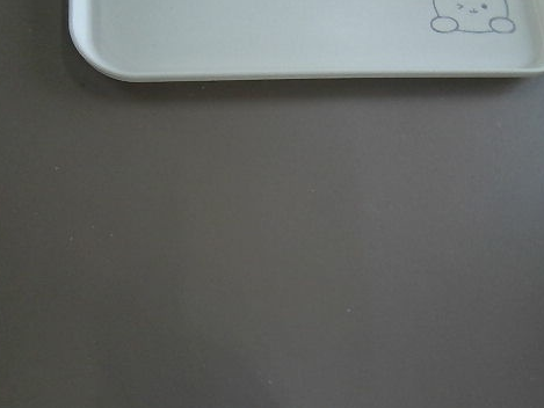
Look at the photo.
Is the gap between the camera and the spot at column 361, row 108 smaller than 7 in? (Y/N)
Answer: N.
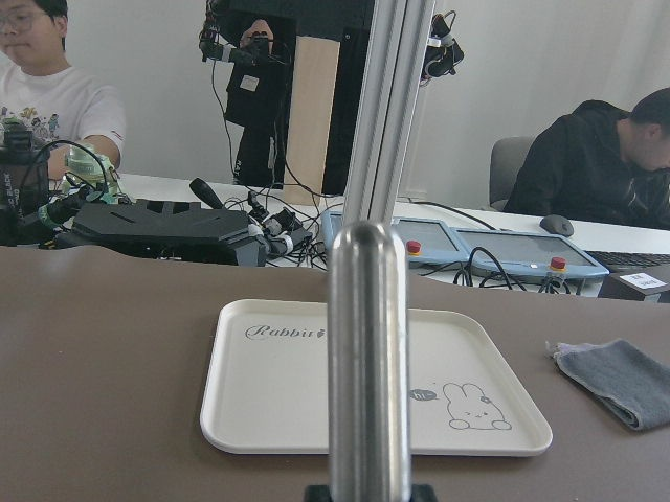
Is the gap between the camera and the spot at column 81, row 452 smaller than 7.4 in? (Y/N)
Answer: N.
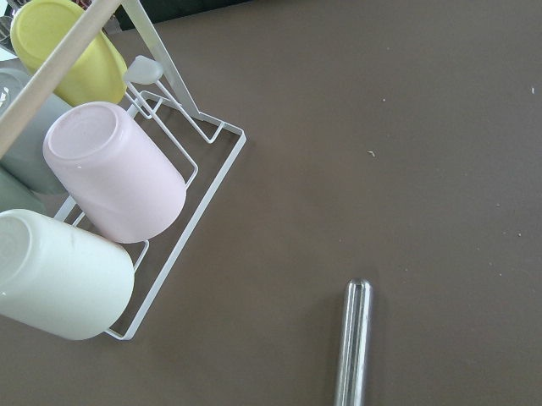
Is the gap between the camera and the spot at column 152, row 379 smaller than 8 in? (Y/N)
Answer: N.
